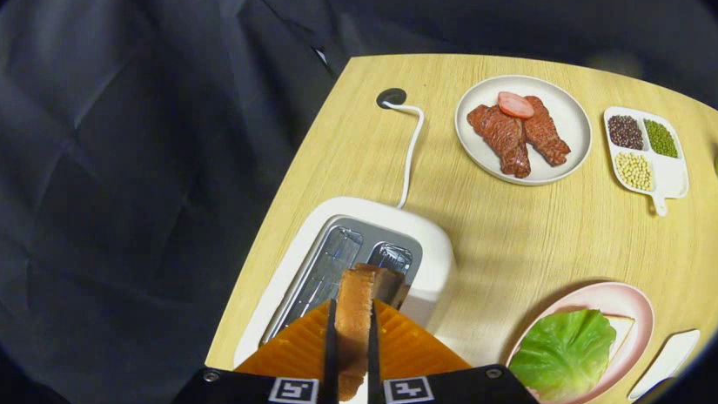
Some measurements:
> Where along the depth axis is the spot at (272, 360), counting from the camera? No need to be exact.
9 cm.
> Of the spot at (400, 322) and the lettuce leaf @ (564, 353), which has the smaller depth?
The spot at (400, 322) is nearer.
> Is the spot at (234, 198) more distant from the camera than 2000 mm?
No
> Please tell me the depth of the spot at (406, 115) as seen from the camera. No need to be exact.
Depth: 46 cm.
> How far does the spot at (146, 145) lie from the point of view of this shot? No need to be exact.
Looks like 55 cm.
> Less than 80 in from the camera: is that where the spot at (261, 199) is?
Yes
